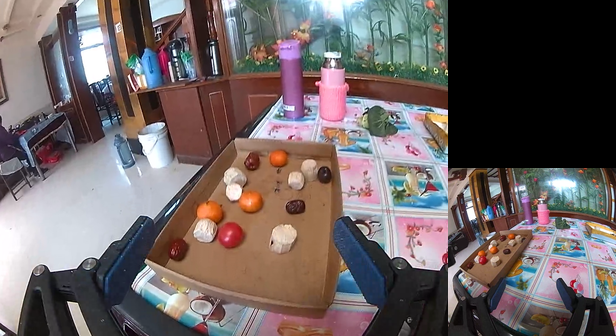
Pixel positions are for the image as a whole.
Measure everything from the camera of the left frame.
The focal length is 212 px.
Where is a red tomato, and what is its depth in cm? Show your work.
Location: (231, 234)
Opposite edges: (221, 244), (240, 225)
Size in pixels = sqrt((240 - 221)^2 + (244 - 225)^2) = 27 px
True size: about 3.3 cm
Distance from the camera = focal length * true size / size in pixels = 212 * 3.3 / 27 = 25.9 cm
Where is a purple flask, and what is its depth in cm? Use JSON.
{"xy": [291, 79], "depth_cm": 54.1}
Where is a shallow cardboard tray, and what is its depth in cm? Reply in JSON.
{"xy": [328, 272], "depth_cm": 19.5}
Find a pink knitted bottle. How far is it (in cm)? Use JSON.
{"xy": [333, 91], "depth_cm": 50.4}
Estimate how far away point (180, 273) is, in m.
0.22
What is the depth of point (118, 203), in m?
1.55
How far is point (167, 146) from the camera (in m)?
1.94
